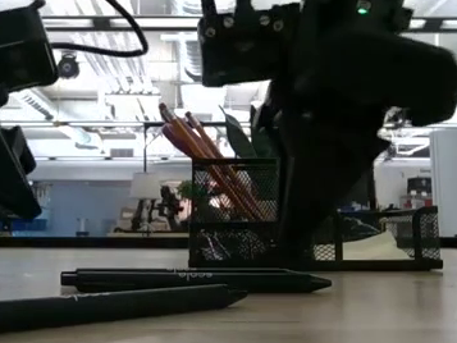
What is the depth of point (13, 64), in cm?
29.3
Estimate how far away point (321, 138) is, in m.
0.229
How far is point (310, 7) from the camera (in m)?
0.228
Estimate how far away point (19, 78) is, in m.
0.305
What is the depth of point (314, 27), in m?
0.224
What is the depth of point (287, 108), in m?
0.269
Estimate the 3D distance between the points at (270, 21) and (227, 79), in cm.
5.9
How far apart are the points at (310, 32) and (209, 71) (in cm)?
5.7
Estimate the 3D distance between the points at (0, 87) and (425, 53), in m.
0.274
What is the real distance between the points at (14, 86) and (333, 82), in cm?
24.1
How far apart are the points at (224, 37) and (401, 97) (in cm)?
9.2
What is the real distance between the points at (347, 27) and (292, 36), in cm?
6.9
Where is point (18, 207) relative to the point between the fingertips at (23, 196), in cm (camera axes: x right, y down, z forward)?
-0.7, 0.7, 1.0
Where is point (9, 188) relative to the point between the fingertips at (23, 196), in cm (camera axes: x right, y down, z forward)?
-0.1, -0.5, -1.6
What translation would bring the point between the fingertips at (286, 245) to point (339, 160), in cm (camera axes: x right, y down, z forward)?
2.4, -5.0, -2.4
